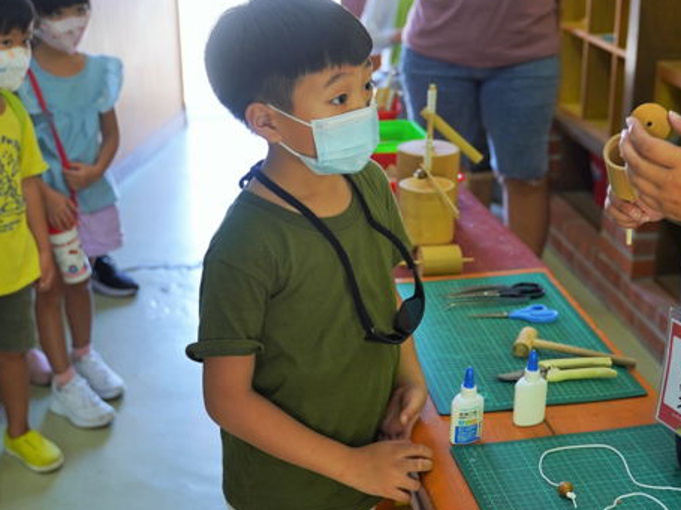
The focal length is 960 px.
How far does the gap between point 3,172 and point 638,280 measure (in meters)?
2.11

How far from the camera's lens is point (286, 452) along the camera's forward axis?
1.23 metres

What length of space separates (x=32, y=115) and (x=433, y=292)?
1400mm

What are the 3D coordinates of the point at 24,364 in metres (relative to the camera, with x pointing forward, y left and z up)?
(2.49, 0.80, -0.28)

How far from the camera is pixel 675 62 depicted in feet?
10.3

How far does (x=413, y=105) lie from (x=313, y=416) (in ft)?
6.60

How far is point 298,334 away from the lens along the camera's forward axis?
1.25 meters

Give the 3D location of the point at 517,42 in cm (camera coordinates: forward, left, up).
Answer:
(292, -55, 66)

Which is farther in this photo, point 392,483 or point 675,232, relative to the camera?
point 675,232

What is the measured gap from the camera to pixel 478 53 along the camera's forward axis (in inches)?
116

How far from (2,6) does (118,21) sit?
2685mm

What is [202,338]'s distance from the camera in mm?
1186

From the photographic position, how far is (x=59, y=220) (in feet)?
8.41

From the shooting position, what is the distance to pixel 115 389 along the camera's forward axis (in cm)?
286

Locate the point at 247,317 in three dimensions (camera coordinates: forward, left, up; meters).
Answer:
(1.18, 0.11, -0.08)

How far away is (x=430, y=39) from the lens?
3.01 meters

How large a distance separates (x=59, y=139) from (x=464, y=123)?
1.25 meters

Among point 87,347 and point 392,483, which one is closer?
point 392,483

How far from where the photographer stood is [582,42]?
13.1 ft

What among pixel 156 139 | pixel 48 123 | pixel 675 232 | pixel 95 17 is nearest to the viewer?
pixel 48 123

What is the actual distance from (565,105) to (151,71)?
2.36 meters

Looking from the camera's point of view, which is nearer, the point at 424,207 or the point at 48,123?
the point at 424,207

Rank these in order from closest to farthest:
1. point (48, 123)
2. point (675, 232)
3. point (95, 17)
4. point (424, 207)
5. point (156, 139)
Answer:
point (424, 207), point (48, 123), point (675, 232), point (95, 17), point (156, 139)
